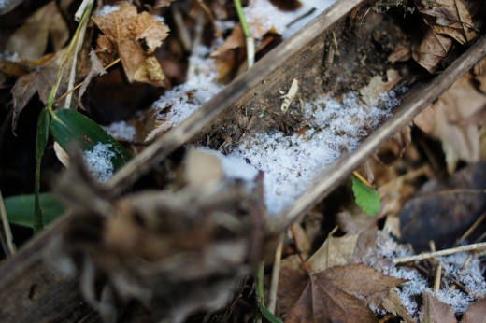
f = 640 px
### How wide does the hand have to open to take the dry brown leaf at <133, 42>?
Roughly 1.9 in.

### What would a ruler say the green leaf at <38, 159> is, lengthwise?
Roughly 3.4 in.

